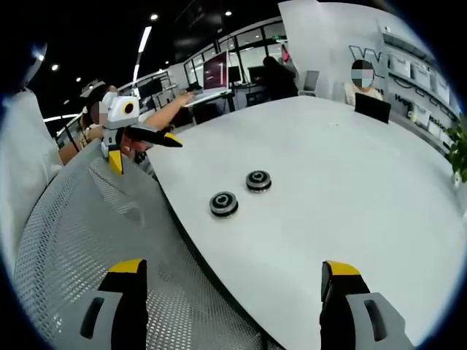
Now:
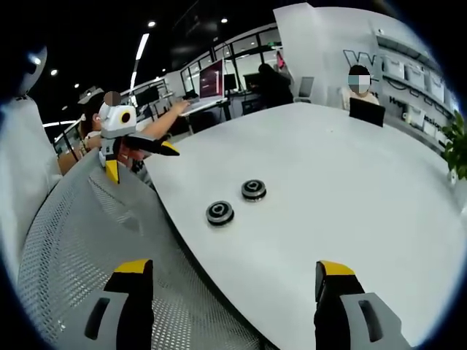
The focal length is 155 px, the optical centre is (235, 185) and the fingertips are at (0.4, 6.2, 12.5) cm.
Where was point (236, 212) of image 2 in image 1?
[240, 203]
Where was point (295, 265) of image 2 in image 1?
[300, 261]
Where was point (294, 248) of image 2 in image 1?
[299, 243]
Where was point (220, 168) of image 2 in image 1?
[224, 159]
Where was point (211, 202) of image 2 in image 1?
[215, 192]
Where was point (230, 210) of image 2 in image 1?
[234, 201]
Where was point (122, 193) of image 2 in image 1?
[124, 183]
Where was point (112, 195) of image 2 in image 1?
[114, 185]
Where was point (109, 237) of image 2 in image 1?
[109, 229]
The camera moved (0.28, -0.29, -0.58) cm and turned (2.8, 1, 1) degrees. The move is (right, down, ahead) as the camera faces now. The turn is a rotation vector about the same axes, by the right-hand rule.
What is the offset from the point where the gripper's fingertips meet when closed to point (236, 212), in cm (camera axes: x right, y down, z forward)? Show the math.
Same point in image 1: (240, 203)
Lens distortion: small
With the camera's turn undone = (240, 203) rotated by (-2.8, -1, -1) degrees = (238, 211)
Disparity in x = 238 - 236 = 2 px, too small to triangulate
Depth by eye ≈ 25.2 cm
Right of the camera = (x - centre x) × depth / focal length = (236 - 235) × 25.2 / 155 = 0.2 cm
Down from the camera = (y - centre y) × depth / focal length = (212 - 185) × 25.2 / 155 = 4.4 cm
Offset = (right, down, depth) - fingertips = (0.2, 4.4, 25.2) - (0.4, 6.2, 12.5) = (-0.2, -1.8, 12.7) cm
Would the fingertips close on that exact spot? no
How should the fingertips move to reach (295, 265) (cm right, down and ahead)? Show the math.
Same point in image 1: (300, 261)
Lens distortion: too large to triangulate
Depth by eye ≈ 16.3 cm
Right of the camera ≈ 7.5 cm
Down from the camera ≈ 9.9 cm
Offset = (right, down, depth) - fingertips = (7.5, 9.9, 16.3) - (0.4, 6.2, 12.5) = (7.1, 3.7, 3.8) cm
Would the fingertips close on that exact spot? no
